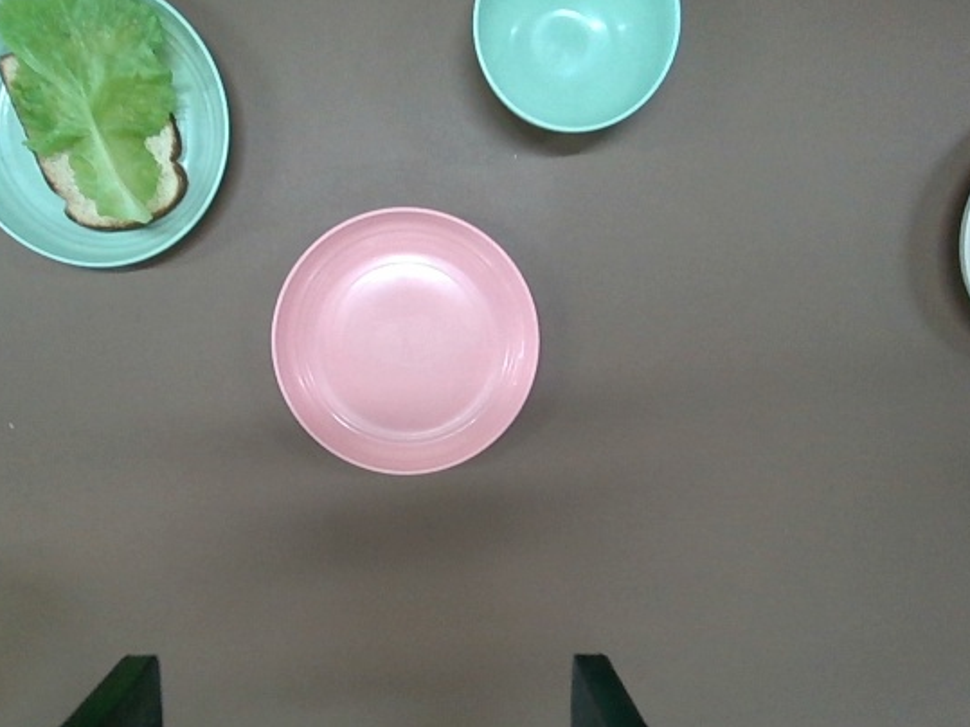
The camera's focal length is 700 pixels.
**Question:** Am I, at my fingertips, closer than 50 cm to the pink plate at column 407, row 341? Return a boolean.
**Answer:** True

